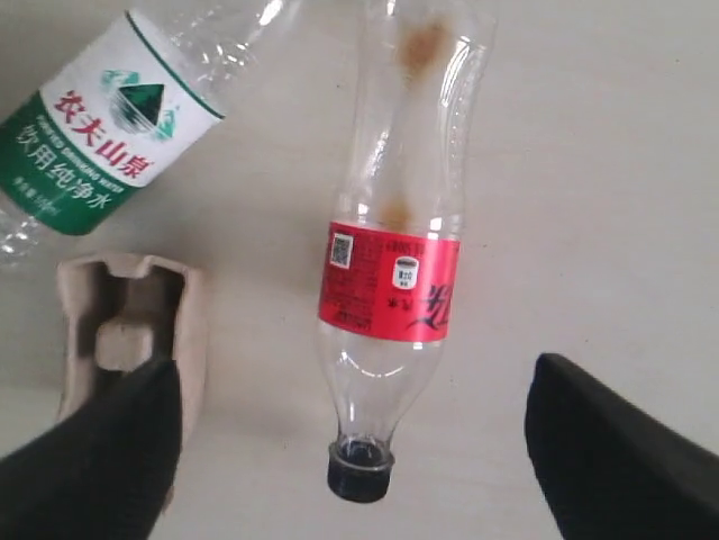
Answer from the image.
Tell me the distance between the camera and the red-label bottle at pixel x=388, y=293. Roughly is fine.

9 inches from the camera.

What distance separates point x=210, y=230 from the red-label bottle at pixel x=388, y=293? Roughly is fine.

roughly 5 inches

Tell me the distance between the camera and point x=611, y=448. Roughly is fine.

Somewhere near 3 inches.

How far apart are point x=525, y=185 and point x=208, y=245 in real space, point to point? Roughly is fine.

Somewhere around 7 inches.

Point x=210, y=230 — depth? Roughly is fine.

Somewhere near 12 inches.

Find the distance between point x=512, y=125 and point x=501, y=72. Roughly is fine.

Roughly 1 inch in a straight line.

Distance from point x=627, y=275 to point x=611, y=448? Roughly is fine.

9 inches or so.

